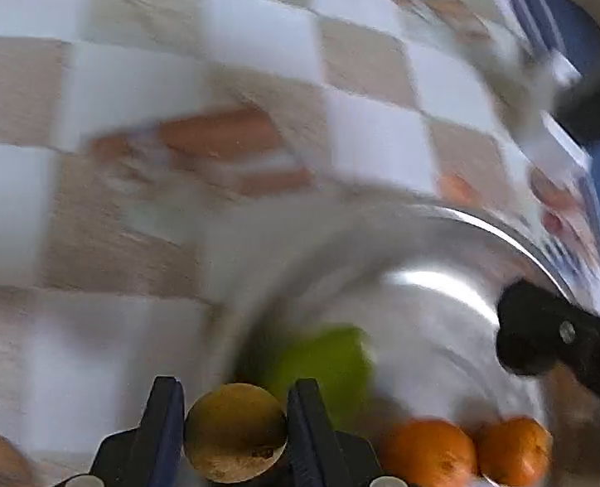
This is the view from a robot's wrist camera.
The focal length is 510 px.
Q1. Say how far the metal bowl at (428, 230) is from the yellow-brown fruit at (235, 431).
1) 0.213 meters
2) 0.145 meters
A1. 2) 0.145 meters

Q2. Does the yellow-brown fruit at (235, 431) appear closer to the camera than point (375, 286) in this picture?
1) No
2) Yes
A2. 2) Yes

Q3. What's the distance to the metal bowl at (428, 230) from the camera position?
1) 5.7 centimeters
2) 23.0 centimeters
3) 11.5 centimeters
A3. 2) 23.0 centimeters

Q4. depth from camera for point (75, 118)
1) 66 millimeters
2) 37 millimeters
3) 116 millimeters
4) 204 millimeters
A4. 4) 204 millimeters

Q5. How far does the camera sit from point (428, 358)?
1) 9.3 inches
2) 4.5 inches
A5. 1) 9.3 inches

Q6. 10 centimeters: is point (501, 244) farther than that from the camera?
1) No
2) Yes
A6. 2) Yes

